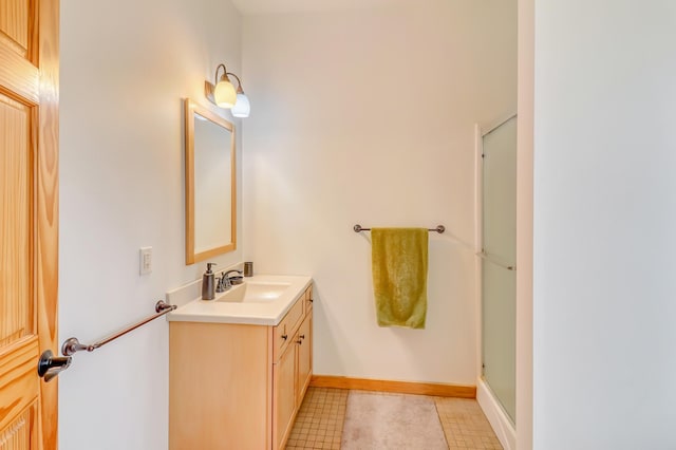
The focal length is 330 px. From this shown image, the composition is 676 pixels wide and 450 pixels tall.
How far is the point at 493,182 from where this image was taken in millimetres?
2062

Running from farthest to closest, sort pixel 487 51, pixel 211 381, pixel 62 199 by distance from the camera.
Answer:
pixel 487 51 → pixel 211 381 → pixel 62 199

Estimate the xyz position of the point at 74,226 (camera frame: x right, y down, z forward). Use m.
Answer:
(-0.87, 0.01, 1.07)

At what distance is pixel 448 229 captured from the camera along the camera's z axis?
90.1 inches

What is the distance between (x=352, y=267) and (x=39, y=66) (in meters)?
1.93

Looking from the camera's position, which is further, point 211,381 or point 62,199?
point 211,381

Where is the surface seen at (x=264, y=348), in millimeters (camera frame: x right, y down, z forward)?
(-338, 566, 1500)

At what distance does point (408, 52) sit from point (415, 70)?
137mm

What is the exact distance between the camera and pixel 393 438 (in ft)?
6.12

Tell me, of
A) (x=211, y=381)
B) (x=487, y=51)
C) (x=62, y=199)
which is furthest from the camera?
(x=487, y=51)

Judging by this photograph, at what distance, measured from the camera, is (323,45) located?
7.70ft

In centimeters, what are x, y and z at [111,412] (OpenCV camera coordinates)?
(-85, 70, 122)

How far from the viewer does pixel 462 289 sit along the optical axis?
2293mm

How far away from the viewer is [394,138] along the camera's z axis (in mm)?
2312

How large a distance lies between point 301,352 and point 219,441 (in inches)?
25.8

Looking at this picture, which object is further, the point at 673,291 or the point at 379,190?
the point at 379,190

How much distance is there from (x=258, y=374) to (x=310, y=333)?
2.78ft

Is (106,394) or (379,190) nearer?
(106,394)

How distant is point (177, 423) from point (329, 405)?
3.19 feet

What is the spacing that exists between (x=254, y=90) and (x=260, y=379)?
1.94m

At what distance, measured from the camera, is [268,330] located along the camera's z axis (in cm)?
149

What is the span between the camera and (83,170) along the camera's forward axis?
1107mm

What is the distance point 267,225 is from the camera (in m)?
2.43
